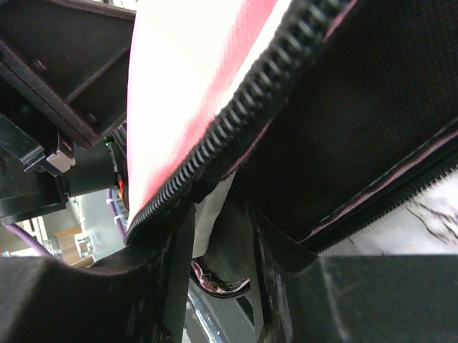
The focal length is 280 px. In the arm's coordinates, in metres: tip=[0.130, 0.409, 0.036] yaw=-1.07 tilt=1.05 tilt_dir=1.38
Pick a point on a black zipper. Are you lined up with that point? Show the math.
Black zipper: pixel (243, 121)
Spot straight below the gripper: (245, 202)
Gap right in the image ~ 0.063 m
Gap up in the image ~ 0.054 m
Image right, in the arm's axes = (cos(yaw), sin(yaw)) = (cos(-1.07), sin(-1.07)) = (0.480, -0.877)
Image up, in the arm's axes = (-sin(yaw), cos(yaw)) = (0.877, 0.480)
Move = gap right * image right + gap up * image up = 0.063 * (0.480, -0.877) + 0.054 * (0.877, 0.480) = (0.078, -0.029) m
Target = tip + move = (0.130, 0.409) + (0.078, -0.029) = (0.208, 0.380) m
Length of the move = sqrt(0.078**2 + (-0.029)**2) = 0.083 m
Lined up (within 0.02 m)? 0.083 >= 0.02, so no
